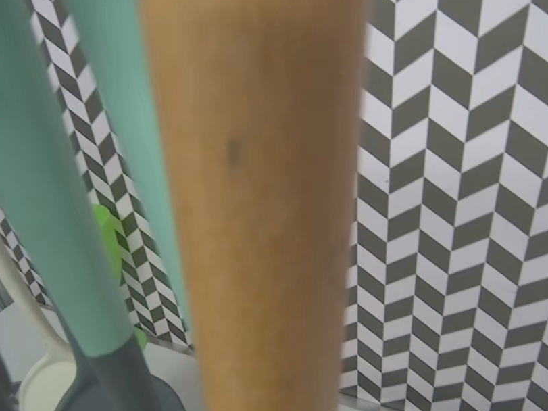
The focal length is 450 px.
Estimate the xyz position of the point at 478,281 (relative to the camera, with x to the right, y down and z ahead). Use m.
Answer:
(0.155, 0.056, 0.355)

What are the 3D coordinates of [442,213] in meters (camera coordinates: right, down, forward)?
(0.122, 0.008, 0.343)

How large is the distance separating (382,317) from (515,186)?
149 millimetres

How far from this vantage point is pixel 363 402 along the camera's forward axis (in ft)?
1.484

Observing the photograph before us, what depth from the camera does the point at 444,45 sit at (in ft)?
0.979

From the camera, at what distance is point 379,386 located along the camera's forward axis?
0.439 m

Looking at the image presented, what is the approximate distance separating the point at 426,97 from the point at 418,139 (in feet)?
0.087

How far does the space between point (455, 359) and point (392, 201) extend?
0.491 feet

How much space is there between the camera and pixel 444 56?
301 millimetres

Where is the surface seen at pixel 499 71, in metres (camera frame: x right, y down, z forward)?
(0.132, -0.071, 0.293)

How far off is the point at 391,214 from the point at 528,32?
135 mm

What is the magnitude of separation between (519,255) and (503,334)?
7.0 cm

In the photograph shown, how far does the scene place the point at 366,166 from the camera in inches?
13.81

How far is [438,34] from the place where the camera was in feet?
0.976

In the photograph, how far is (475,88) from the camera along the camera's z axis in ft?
0.990

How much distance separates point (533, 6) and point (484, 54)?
1.18 inches

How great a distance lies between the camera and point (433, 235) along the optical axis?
13.91 inches

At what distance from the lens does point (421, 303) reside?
15.05 inches
